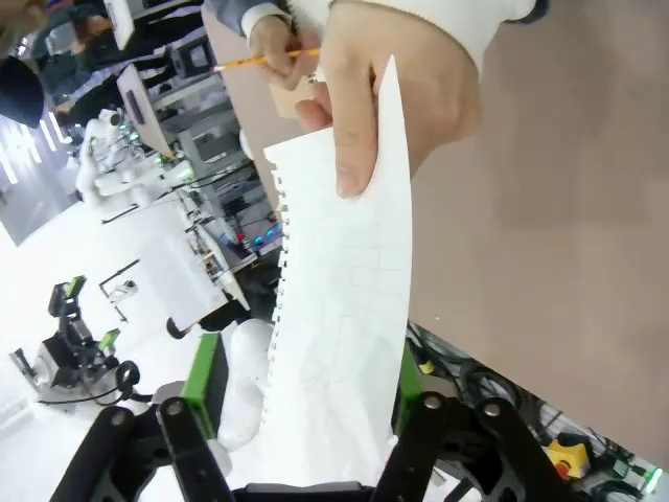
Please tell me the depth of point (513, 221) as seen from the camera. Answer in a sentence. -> The camera is 13.2 inches from point (513, 221).
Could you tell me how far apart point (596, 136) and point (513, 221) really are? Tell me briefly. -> Best guess: 5.0 inches.
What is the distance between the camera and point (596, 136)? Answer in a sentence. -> The camera is 8.7 inches from point (596, 136).
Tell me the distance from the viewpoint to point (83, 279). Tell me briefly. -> Estimated at 17.7 inches.
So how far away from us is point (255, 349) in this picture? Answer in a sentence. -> Point (255, 349) sits about 31.7 inches away.
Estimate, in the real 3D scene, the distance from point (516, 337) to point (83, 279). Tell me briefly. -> Around 22.7 inches.
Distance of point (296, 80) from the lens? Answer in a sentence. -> The depth is 17.7 inches.
